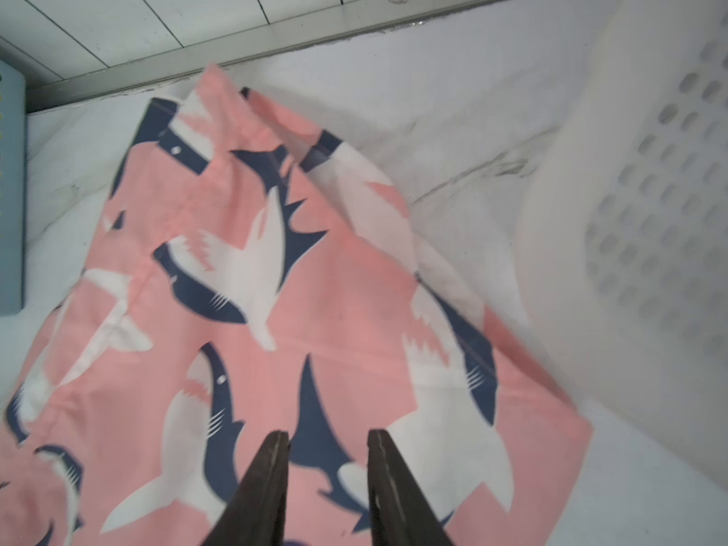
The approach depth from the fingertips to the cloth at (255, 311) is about 9.3 cm.
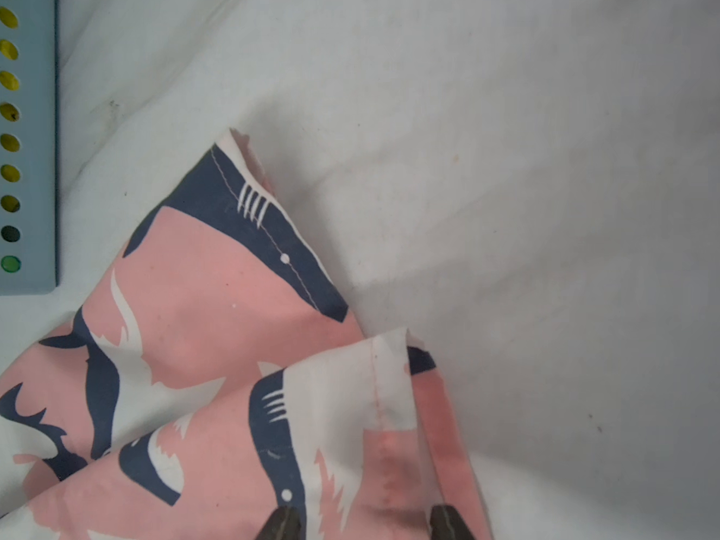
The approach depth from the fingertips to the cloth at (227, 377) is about 5.6 cm.
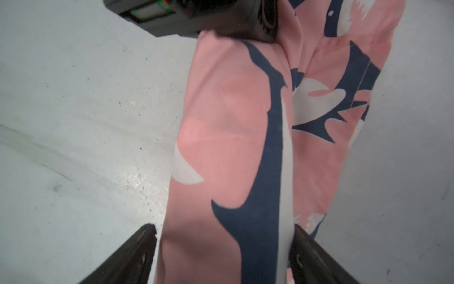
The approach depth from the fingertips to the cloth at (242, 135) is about 1.0 cm.
